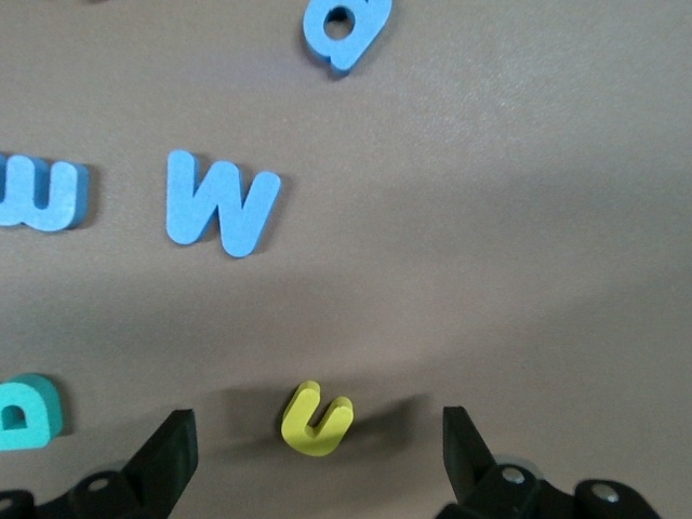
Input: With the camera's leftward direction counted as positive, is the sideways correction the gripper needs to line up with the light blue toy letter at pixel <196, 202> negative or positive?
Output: positive
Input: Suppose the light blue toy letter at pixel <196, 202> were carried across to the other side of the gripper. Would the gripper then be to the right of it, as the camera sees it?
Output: no
